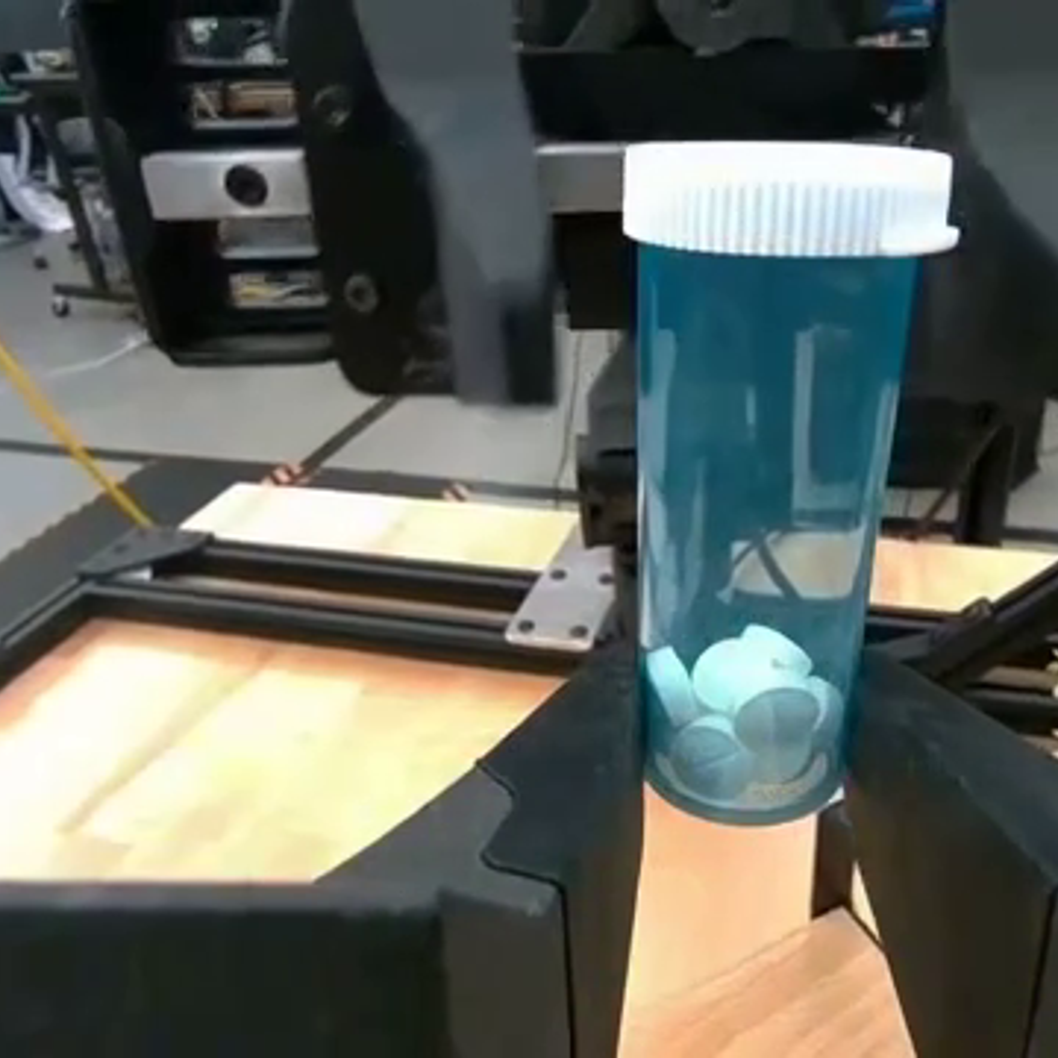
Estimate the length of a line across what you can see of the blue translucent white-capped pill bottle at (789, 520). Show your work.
Physical size ≈ 6.5 cm
Edge pixels: (789, 145), (789, 821)
Size in pixels = 821 - 145 = 676 px
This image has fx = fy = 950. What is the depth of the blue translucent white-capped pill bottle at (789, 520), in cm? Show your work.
Distance from the camera = focal length · physical size / size in pixels = 950 · 6.5 / 676 = 9.1 cm
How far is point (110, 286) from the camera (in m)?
4.372
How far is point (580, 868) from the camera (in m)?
0.067
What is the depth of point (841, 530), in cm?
8.8
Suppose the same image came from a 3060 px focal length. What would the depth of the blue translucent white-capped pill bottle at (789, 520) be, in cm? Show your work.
Distance from the camera = focal length · physical size / size in pixels = 3060 · 6.5 / 676 = 29.4 cm
